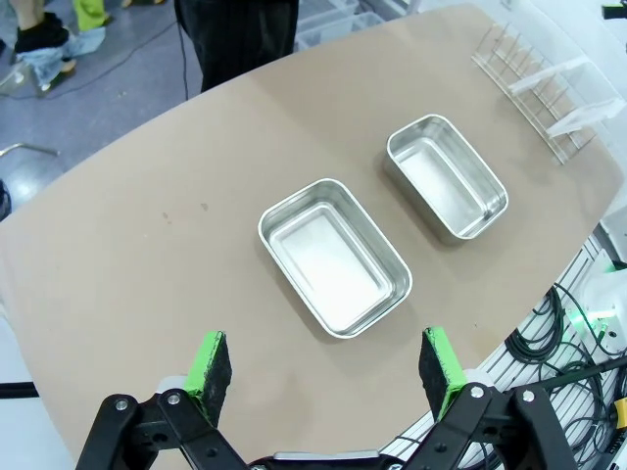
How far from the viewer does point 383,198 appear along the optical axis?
50.9 centimetres

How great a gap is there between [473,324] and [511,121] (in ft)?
1.324

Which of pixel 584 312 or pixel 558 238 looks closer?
pixel 558 238

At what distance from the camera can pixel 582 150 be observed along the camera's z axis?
599 millimetres

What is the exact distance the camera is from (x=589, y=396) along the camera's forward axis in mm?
567

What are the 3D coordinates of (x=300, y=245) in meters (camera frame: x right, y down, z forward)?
(-0.018, 0.007, 0.475)

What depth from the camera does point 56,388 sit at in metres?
0.379

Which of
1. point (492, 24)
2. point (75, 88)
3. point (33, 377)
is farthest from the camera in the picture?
point (75, 88)

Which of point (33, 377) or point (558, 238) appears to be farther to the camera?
point (558, 238)

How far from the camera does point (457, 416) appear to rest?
3.19 inches

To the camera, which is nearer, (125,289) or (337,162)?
(125,289)

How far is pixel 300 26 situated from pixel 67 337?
6.013 feet

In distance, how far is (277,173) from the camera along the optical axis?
0.504m

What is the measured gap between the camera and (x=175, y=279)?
445 millimetres

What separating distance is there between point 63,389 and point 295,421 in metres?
0.332

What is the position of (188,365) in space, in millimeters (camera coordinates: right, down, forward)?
(-159, 160, 415)

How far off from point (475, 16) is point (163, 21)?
186.2cm

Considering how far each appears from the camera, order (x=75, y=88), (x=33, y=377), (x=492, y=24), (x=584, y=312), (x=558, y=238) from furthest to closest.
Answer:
1. (x=75, y=88)
2. (x=492, y=24)
3. (x=584, y=312)
4. (x=558, y=238)
5. (x=33, y=377)

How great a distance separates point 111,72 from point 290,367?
193.2cm

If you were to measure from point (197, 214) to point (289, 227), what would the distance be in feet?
0.427

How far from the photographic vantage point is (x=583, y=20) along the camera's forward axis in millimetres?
1084

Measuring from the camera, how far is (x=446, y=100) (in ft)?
1.911

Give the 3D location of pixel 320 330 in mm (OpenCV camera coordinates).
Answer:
(9, 116, 444)
